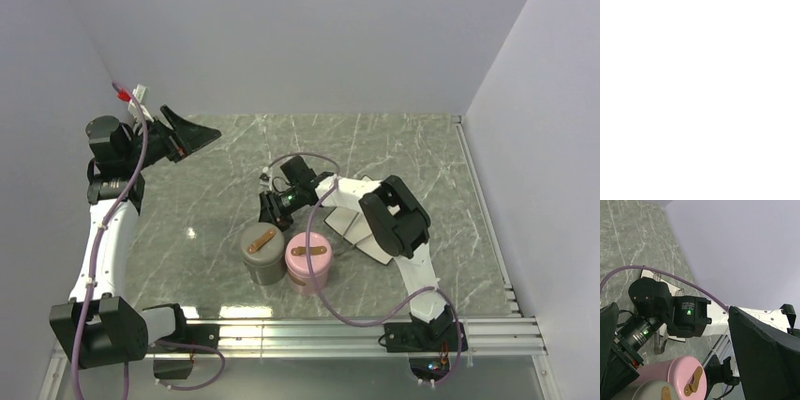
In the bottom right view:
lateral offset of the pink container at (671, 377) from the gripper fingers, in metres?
left: 0.012 metres
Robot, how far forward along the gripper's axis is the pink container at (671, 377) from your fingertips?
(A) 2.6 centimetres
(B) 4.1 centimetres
A
